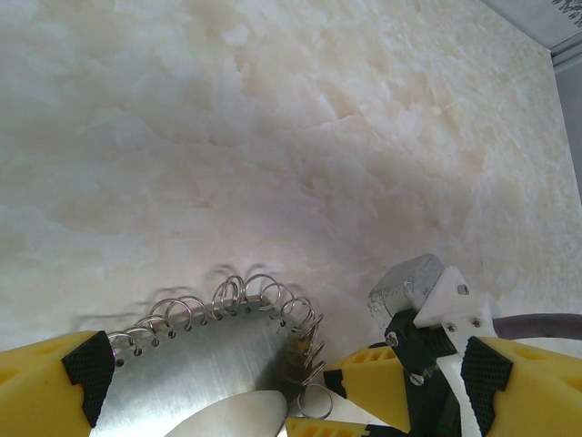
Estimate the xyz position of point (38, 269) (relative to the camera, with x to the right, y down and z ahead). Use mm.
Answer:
(-121, 24, 174)

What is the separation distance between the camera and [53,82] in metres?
0.194

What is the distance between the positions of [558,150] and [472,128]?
0.803 ft

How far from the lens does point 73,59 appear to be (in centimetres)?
20.1

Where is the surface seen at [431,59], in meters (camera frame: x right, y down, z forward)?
(0.168, -0.185, 0.406)

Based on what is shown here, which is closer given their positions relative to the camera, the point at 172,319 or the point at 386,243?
the point at 172,319

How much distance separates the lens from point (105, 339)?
0.093 meters

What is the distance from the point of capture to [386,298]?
6.04 inches

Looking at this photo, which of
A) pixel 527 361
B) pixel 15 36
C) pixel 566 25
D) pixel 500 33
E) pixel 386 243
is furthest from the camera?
pixel 566 25

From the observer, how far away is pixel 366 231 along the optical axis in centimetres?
29.7

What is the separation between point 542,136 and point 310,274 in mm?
492

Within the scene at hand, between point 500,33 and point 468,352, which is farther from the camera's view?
point 500,33

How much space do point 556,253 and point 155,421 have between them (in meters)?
0.531

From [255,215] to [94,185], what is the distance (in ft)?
0.325

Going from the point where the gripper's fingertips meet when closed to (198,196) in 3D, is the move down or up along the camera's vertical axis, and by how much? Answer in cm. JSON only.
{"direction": "up", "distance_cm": 5.0}

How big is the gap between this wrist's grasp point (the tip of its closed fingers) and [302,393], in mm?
164

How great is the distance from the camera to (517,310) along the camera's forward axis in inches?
15.73

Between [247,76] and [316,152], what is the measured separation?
0.078m

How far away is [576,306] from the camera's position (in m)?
0.480

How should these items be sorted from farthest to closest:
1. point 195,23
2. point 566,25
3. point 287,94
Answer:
point 566,25 → point 287,94 → point 195,23

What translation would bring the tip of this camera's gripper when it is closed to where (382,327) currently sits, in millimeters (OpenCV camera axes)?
(42, 12, 64)

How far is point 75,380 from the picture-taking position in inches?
3.14

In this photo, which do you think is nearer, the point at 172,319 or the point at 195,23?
the point at 172,319

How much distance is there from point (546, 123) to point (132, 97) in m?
0.611

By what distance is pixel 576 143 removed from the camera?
2.150 feet

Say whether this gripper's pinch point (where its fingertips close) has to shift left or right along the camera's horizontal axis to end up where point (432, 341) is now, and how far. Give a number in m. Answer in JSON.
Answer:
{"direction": "right", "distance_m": 0.055}

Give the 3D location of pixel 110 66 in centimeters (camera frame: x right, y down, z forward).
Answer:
(-10.4, -9.3, 21.2)
